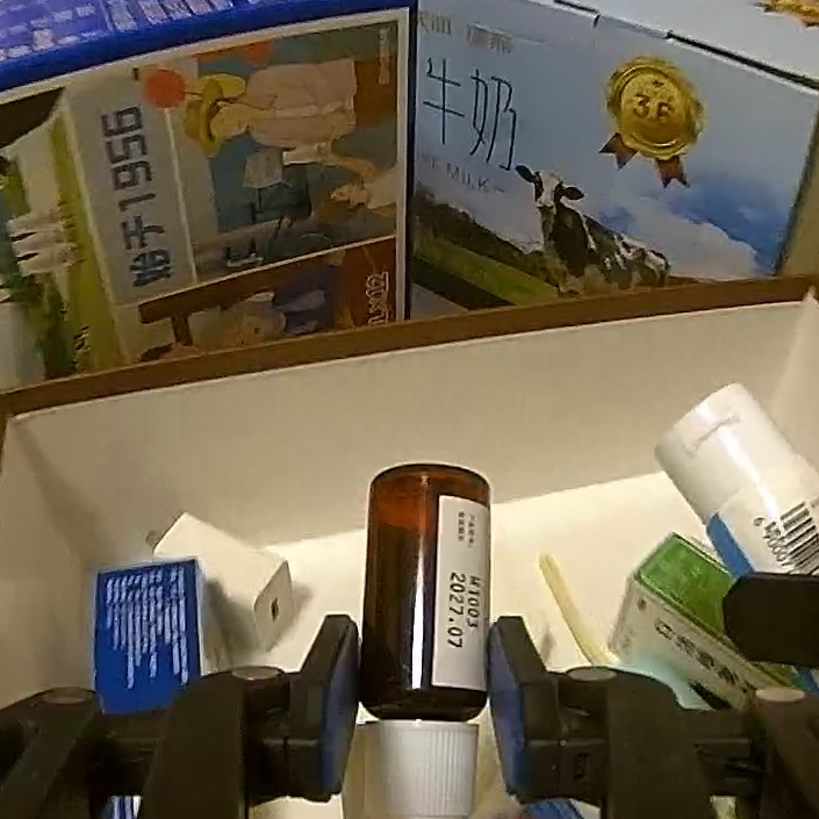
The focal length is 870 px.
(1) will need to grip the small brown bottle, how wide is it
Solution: About 2.2 cm
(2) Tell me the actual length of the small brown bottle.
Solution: About 4.6 cm
